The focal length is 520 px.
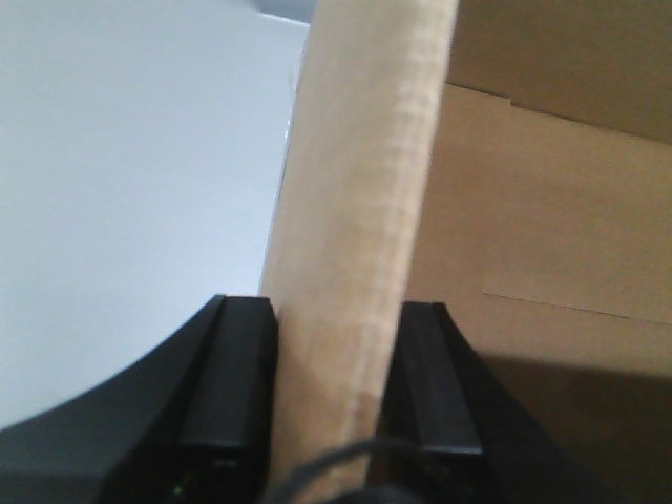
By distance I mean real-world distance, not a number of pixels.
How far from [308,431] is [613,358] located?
0.353 m

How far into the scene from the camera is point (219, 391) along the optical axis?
3.14 inches

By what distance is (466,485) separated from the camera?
0.068m

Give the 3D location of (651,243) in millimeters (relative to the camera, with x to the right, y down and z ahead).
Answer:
(238, 11, 379)

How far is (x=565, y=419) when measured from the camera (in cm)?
34.2

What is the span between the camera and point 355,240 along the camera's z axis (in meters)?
0.075

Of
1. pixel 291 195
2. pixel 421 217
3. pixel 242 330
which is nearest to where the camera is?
pixel 242 330

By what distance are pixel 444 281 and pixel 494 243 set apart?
0.147 feet

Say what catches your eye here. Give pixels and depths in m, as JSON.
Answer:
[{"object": "box", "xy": [361, 190], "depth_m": 0.078}]

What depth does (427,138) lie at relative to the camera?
0.244 feet

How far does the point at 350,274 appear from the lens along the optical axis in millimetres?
74

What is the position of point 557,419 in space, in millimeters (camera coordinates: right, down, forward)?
(153, 124, 341)

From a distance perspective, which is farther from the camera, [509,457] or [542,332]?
[542,332]

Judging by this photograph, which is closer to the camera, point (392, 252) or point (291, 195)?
point (392, 252)

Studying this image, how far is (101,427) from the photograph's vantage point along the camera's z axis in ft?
0.207

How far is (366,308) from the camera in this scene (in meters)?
0.072

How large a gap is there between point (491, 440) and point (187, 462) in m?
0.041

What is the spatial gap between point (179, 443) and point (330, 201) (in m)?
0.045
